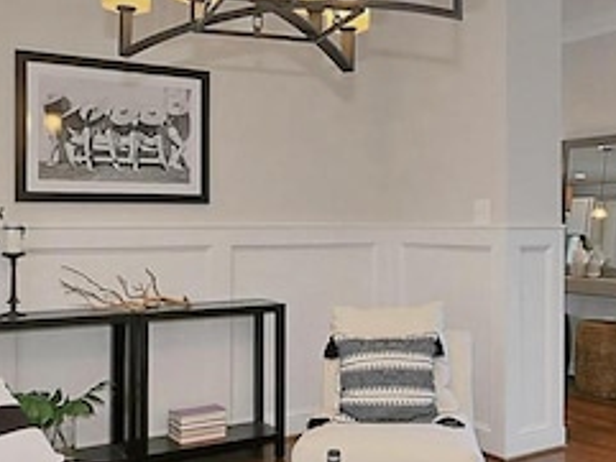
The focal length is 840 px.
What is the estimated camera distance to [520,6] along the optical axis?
166 inches

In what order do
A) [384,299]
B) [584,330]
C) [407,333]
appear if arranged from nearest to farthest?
[407,333] → [384,299] → [584,330]

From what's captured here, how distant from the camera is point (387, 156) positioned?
4.94 meters

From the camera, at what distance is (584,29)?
6.30 meters

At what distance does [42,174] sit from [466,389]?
2145mm

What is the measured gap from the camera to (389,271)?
490cm

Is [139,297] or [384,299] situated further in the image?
[384,299]

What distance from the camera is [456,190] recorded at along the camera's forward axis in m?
4.49

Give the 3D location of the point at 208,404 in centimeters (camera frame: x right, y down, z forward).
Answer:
(-51, 90, 432)

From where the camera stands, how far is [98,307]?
400 centimetres

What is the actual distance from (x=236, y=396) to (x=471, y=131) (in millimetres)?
1876

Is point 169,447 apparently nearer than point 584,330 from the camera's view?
Yes

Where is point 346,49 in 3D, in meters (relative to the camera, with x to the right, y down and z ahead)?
(0.13, -0.57, 2.69)

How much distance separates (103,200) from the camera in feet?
13.5

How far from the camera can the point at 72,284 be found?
401 cm

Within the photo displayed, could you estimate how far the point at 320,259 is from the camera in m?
4.74

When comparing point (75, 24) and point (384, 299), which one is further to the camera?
point (384, 299)

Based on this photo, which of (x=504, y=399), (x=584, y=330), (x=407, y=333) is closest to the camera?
(x=407, y=333)

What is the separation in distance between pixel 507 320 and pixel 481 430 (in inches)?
23.9

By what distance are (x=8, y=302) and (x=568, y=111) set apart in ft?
14.7

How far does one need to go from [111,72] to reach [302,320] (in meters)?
1.65

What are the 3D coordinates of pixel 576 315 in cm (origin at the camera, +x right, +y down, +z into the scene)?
(207, 65, 635)

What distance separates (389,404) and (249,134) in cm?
185
